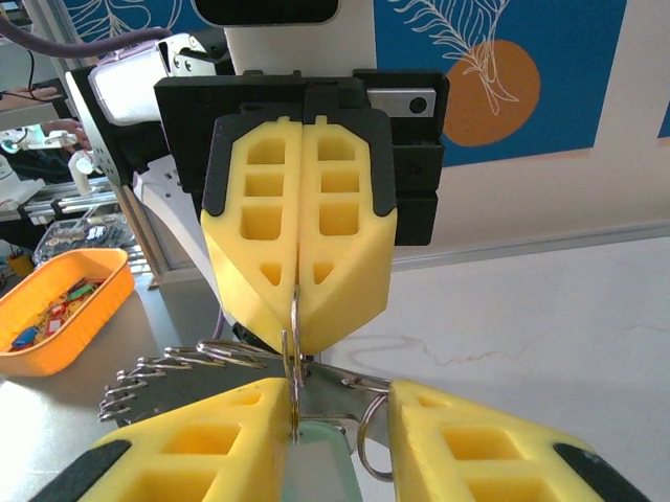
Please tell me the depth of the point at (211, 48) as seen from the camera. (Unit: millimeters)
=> 243 mm
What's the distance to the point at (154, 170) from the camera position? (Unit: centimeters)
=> 44.2 cm
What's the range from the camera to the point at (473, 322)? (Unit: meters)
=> 0.575 m
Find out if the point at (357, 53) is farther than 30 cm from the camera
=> No
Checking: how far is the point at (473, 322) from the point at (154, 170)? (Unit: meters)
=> 0.452 m
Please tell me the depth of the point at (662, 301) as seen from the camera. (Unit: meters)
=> 0.563 m
